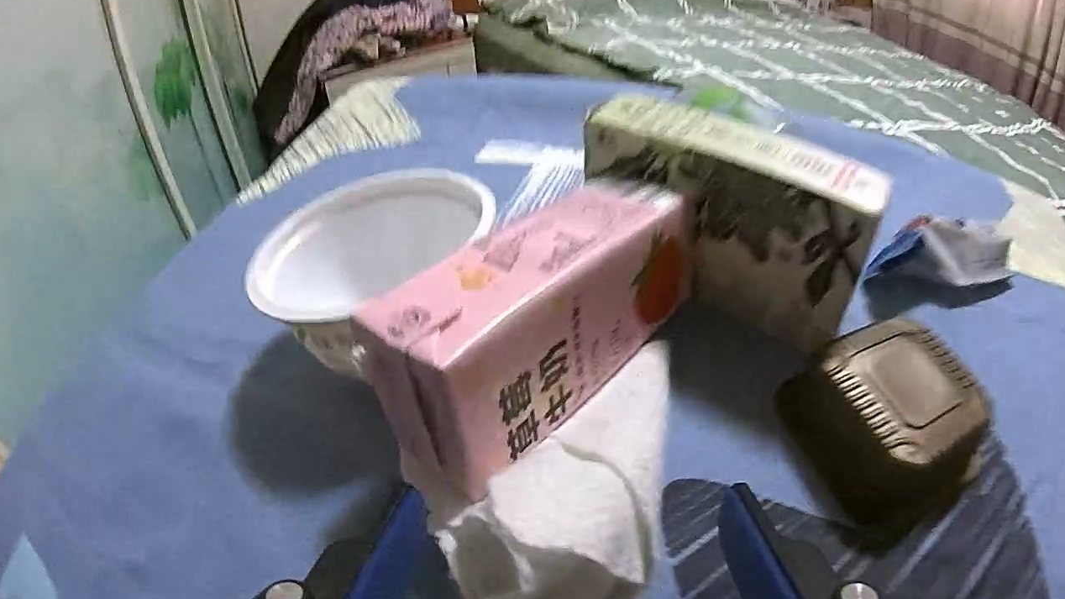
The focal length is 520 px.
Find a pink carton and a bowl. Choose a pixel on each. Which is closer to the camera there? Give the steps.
Pink carton: at (502, 338), depth ≈ 12.2 cm
Bowl: at (363, 239), depth ≈ 20.9 cm
Compare the depths: 12.2 < 20.9
Answer: pink carton
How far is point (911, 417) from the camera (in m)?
0.137
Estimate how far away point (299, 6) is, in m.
1.551
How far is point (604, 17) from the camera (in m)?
1.505
